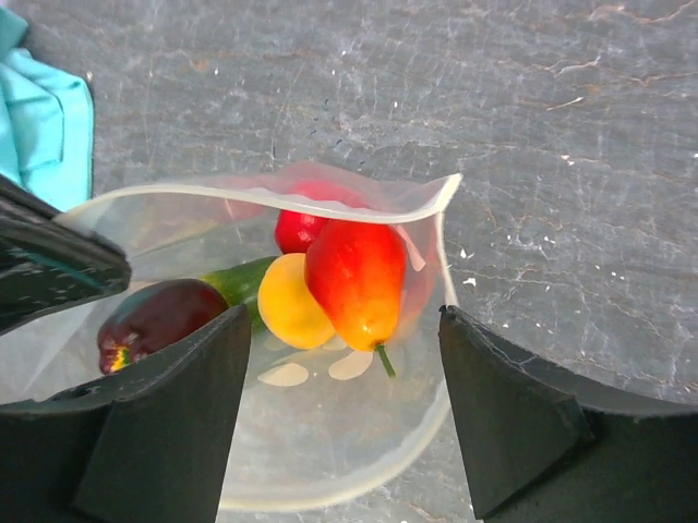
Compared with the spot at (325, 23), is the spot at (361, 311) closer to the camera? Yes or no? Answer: yes
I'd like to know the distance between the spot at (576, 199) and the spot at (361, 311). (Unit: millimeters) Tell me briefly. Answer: Estimated: 254 millimeters.
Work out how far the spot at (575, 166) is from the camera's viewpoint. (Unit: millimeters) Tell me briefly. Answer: The camera is 376 millimeters from the spot at (575, 166).
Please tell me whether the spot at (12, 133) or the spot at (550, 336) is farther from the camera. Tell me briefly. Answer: That would be the spot at (12, 133).
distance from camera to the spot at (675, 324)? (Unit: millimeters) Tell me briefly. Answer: Looks like 340 millimeters.
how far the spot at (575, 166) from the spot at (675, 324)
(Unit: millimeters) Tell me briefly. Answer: Close to 154 millimeters.
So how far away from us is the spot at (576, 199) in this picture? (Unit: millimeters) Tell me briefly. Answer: I'd estimate 370 millimeters.
